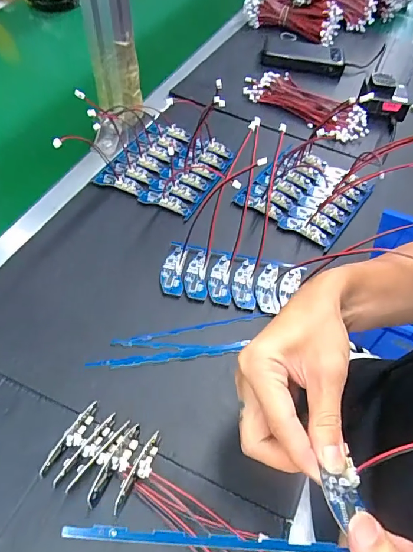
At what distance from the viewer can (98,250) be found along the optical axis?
481mm

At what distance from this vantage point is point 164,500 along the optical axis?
0.307 metres

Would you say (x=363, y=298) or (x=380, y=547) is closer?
(x=380, y=547)

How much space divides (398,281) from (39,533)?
344mm

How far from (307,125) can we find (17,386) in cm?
53.7

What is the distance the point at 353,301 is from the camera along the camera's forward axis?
306 mm

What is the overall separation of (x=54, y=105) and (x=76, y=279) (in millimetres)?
603

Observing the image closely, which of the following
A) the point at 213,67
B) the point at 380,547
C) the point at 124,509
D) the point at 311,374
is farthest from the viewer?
the point at 213,67

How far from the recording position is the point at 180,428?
1.141 feet

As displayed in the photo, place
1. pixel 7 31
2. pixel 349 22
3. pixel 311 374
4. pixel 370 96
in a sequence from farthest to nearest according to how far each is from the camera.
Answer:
1. pixel 7 31
2. pixel 349 22
3. pixel 370 96
4. pixel 311 374

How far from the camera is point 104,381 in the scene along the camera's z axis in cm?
36.6

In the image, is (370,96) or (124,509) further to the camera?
(370,96)

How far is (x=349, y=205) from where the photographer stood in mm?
512

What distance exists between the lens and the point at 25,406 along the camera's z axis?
35.5cm

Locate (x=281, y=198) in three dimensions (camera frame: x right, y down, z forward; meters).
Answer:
(0.101, -0.102, 0.516)

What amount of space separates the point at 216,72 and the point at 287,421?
66.9 centimetres

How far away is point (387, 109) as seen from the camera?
0.639m

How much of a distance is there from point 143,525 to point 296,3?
3.187 feet

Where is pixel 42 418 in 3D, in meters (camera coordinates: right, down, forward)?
(-0.137, 0.121, 0.349)

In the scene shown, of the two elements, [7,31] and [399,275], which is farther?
[7,31]

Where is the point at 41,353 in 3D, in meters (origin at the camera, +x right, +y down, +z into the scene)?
(-0.153, 0.073, 0.387)

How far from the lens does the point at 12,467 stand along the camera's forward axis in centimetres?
33.0

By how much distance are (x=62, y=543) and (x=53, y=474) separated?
0.048 m
